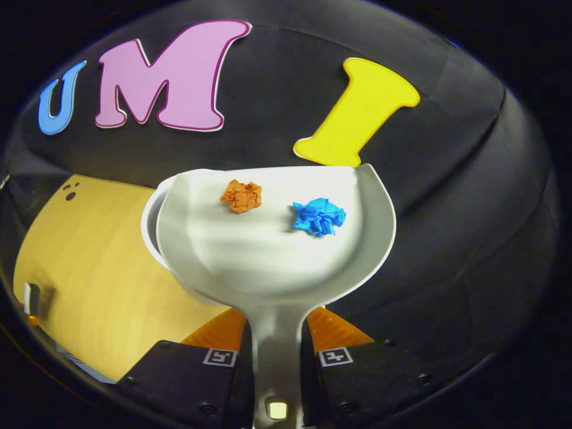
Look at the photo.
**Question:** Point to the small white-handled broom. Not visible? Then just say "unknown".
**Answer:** unknown

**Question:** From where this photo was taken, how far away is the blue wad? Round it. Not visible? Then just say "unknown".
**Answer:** 16 centimeters

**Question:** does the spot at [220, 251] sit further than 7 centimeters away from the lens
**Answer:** yes

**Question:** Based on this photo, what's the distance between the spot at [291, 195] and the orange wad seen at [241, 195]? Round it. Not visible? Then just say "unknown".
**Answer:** 5 centimeters

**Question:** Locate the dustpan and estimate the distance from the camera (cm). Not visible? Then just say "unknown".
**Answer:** [274, 256], 15 centimeters

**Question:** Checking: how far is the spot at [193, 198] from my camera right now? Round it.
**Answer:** 17 centimeters

